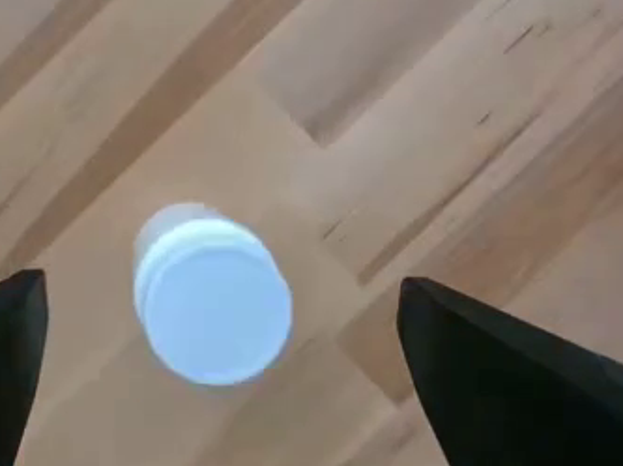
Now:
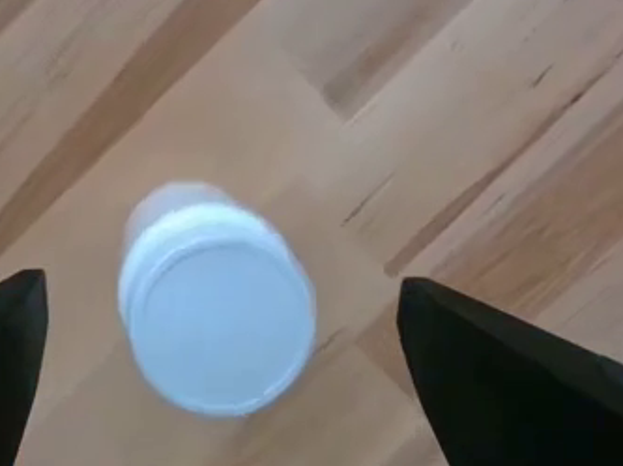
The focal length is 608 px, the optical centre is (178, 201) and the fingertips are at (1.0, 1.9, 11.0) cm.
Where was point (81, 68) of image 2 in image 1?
[94, 111]
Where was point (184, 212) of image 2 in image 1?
[185, 226]
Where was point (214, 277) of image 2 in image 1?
[211, 276]
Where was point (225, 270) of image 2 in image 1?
[221, 270]
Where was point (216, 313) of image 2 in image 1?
[212, 305]
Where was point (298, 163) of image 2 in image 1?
[282, 186]
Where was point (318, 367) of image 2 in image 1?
[301, 362]
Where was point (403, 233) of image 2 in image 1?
[372, 248]
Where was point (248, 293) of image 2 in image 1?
[238, 289]
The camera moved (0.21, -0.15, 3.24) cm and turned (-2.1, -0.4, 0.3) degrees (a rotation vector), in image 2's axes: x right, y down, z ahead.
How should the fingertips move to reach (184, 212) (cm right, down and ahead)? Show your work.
Match in image 1: (185, 226)
Lens distortion: small
With the camera's turn undone = (185, 226) rotated by (2.1, 0.4, -0.3) degrees = (189, 204)
Shift in y = 204 - 212 = -8 px, too small to triangulate
Depth by eye ≈ 13.3 cm
Right of the camera = (x - centre x) * depth / focal length = (184 - 178) * 13.3 / 608 = 0.1 cm
Down from the camera = (y - centre y) * depth / focal length = (212 - 201) * 13.3 / 608 = 0.2 cm
From the fingertips = (right, down, depth) - fingertips = (0.1, 0.2, 13.3) - (1.0, 1.9, 11.0) = (-0.9, -1.7, 2.3) cm
Between the fingers? no
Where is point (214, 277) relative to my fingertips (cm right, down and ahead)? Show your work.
Match in image 1: (211, 276)
Lens distortion: small
With the camera's turn undone = (211, 276) rotated by (2.1, 0.4, -0.3) degrees = (215, 253)
Shift in y = 253 - 277 = -24 px
Pixels from centre = 253 - 201 = 52 px
Depth = (focal length * move down - pixels from centre * move ahead) / shift = (608 * (-0.15) - 52 * 3.24) / (-24) = (-91.2 - 168.48) / (-24) = -259.68 / (-24) = 10.8 cm
Right of the camera = (x - centre x) * depth / focal length = (214 - 178) * 10.8 / 608 = 0.6 cm
Down from the camera = (y - centre y) * depth / focal length = (277 - 201) * 10.8 / 608 = 1.4 cm
From the fingertips = (right, down, depth) - fingertips = (0.6, 1.4, 10.8) - (1.0, 1.9, 11.0) = (-0.4, -0.5, -0.2) cm
Between the fingers? yes
